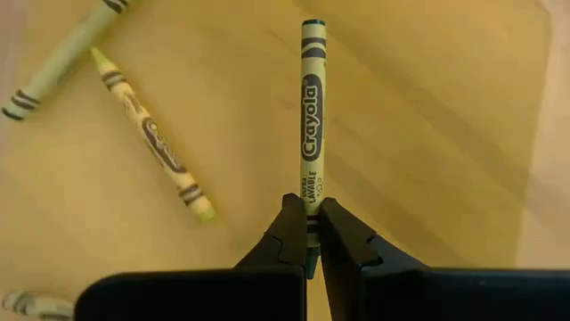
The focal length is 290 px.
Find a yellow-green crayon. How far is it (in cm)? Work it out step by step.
Pixel: (191, 194)
Opposite edges: (92, 48), (209, 220)
Apparent size = √((209 - 92)² + (220 - 48)²) = 208 px
Real size ≈ 9.2 cm
Depth = focal length × real size / apparent size = 290 × 9.2 / 208 = 12.8 cm
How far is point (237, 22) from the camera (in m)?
0.124
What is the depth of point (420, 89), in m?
0.115
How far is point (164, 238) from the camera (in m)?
0.129
